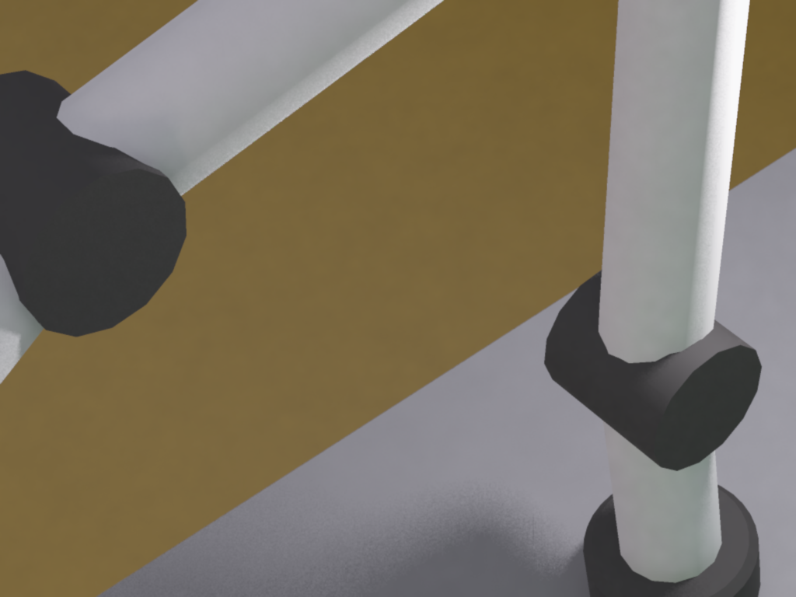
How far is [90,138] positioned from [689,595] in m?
0.40

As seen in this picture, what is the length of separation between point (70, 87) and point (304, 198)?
341 mm

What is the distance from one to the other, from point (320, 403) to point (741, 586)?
1.18 metres

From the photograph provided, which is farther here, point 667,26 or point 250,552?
point 250,552

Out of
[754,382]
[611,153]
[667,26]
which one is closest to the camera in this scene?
[667,26]

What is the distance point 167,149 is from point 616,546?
1.246 ft

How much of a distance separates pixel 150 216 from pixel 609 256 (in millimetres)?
223

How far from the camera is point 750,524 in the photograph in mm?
968

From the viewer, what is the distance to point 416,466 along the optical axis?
3.471 feet

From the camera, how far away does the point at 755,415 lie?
3.436 ft

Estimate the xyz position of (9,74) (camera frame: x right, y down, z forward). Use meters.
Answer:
(-0.120, -0.069, 0.684)

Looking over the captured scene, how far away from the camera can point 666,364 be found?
33.14 inches

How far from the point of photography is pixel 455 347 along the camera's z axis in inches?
83.85

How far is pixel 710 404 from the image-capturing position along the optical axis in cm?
85.8

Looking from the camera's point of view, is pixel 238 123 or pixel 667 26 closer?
pixel 238 123

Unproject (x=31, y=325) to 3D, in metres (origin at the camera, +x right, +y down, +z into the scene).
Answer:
(-0.109, 0.008, 0.662)

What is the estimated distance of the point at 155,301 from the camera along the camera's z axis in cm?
222.8

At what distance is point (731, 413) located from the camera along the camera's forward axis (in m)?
0.87

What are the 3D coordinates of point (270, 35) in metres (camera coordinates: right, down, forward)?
(-0.038, -0.078, 0.661)

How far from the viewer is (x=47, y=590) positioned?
6.608 feet

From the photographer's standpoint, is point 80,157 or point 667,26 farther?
point 667,26

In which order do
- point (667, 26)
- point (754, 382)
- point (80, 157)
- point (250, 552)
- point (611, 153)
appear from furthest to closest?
point (250, 552), point (754, 382), point (611, 153), point (667, 26), point (80, 157)

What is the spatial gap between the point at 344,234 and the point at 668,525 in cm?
135.0
